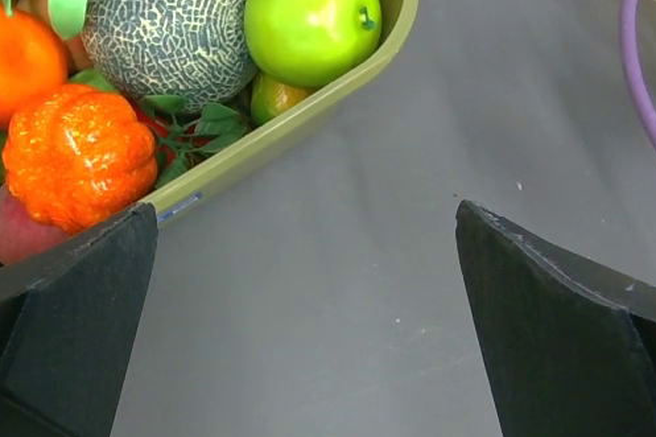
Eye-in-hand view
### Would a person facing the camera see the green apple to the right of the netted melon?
No.

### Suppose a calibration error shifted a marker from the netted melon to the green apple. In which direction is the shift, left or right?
Right.

